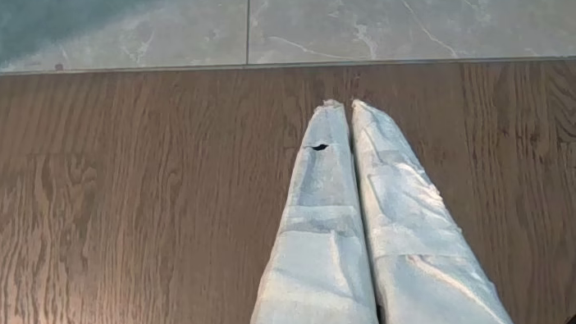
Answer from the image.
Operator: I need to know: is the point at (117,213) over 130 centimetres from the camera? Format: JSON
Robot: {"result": false}
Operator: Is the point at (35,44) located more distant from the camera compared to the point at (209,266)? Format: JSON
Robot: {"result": true}
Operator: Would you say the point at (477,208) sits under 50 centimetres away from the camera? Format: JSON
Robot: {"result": false}
